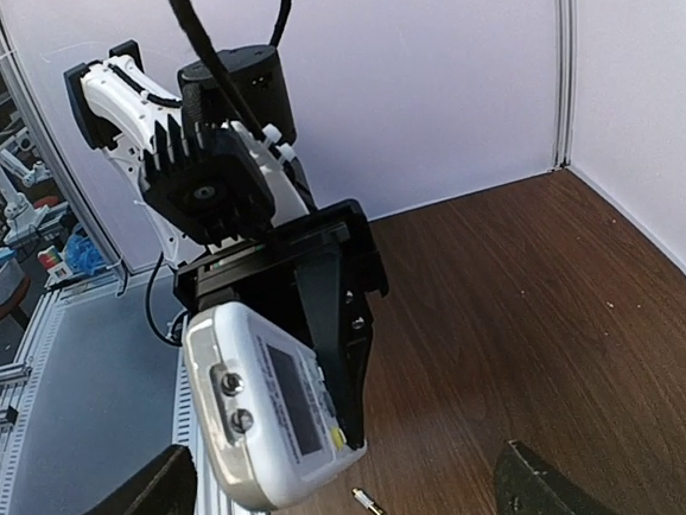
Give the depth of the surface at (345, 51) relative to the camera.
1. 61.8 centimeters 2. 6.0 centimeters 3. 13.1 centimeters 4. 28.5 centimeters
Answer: 1.
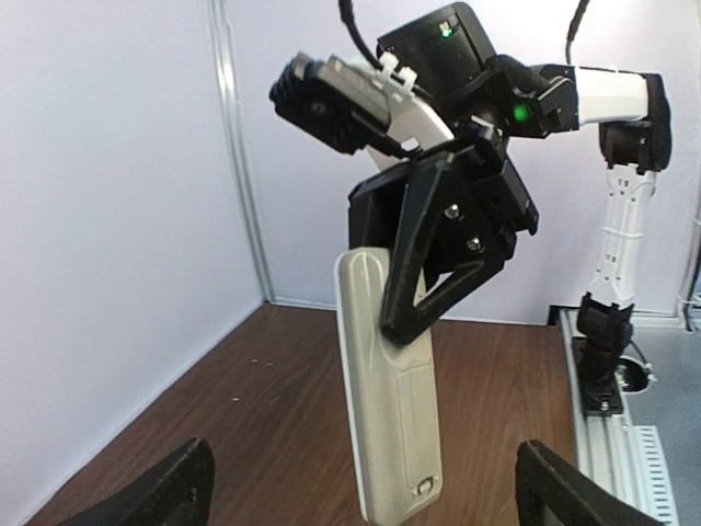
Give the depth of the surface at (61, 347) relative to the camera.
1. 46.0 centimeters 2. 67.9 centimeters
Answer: 1.
